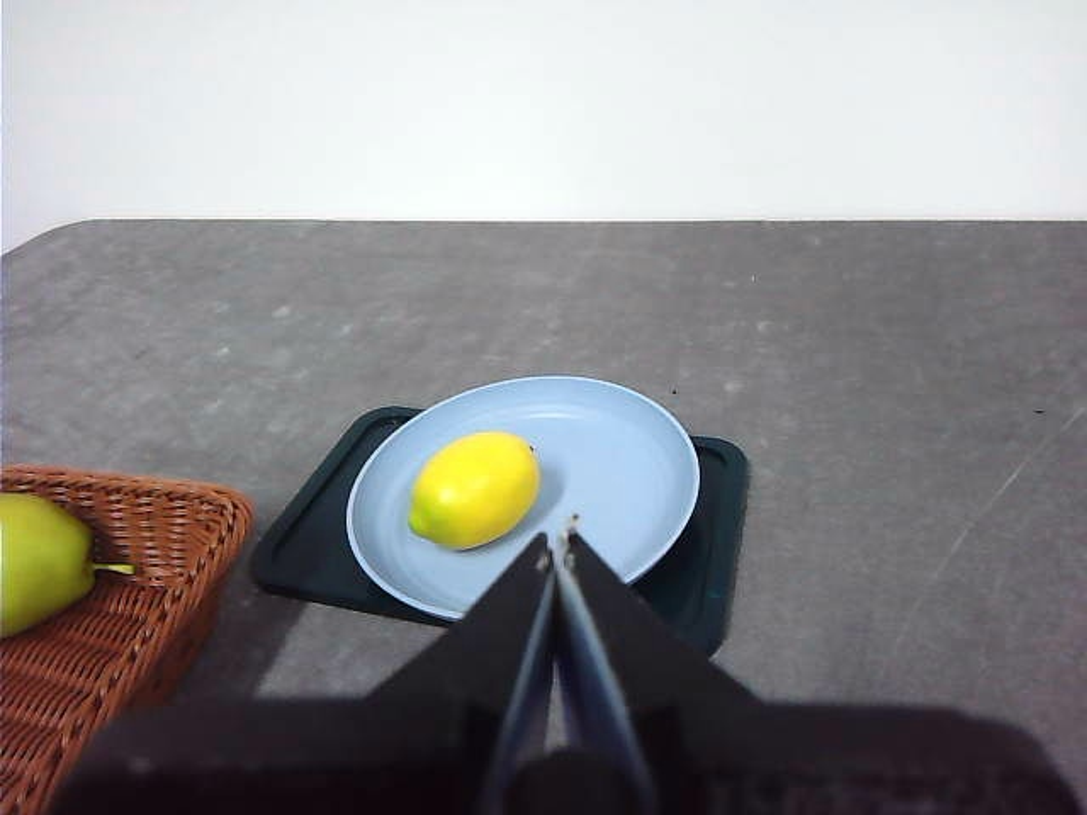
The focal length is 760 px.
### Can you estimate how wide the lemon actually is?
0.069 m

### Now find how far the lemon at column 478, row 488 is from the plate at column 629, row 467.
0.104 m

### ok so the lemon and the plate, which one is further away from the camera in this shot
the plate

